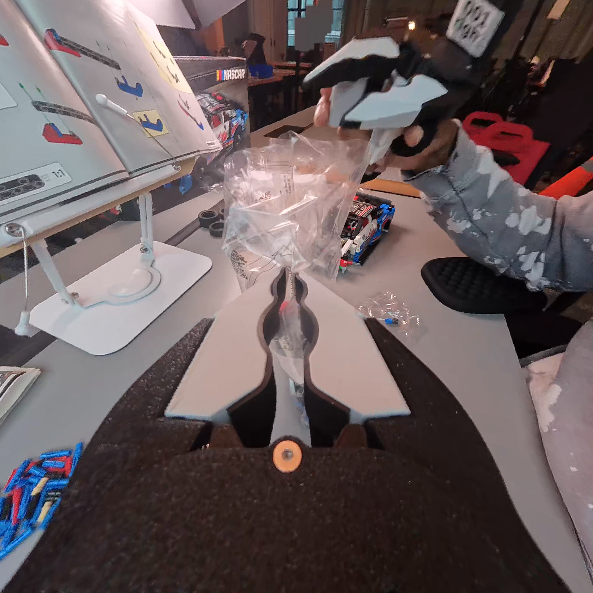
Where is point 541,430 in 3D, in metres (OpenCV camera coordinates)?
(0.254, 0.139, 0.258)

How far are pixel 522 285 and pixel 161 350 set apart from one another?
0.567 m

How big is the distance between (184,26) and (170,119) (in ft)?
1.167

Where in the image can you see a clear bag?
(288,205)

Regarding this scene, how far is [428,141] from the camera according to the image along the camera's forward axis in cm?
22.4

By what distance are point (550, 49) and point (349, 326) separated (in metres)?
7.325

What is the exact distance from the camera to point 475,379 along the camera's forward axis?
0.307 m

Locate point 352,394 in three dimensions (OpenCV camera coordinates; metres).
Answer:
(0.016, 0.027, 0.069)

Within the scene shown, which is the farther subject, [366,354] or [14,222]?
[14,222]

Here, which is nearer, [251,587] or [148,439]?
[251,587]

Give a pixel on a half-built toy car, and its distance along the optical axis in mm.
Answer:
[365,228], 467 mm

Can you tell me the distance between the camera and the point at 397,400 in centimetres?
6.7

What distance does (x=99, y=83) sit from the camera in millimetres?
263

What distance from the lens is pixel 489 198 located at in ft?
1.057

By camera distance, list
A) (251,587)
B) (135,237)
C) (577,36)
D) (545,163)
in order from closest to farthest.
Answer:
1. (251,587)
2. (135,237)
3. (545,163)
4. (577,36)

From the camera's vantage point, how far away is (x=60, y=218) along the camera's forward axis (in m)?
0.232

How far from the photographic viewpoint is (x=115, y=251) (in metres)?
0.467

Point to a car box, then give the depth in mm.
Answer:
(221, 106), 592 mm

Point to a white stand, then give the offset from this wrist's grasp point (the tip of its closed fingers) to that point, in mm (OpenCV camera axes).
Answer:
(122, 288), offset (-268, 3, 230)

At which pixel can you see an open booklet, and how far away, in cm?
(80,96), 25.3 cm

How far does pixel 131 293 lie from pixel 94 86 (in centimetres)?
24.8

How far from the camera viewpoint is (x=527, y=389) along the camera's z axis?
0.300 m
